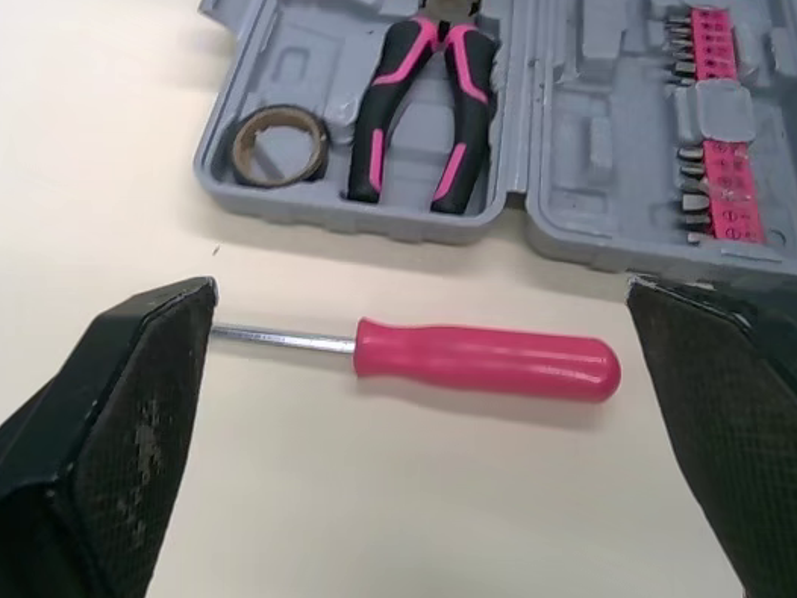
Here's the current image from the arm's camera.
Distance of the pink-handled screwdriver from the lens?
=> 192 mm
Determine the physical width of the dark tape roll.
=> 40 mm
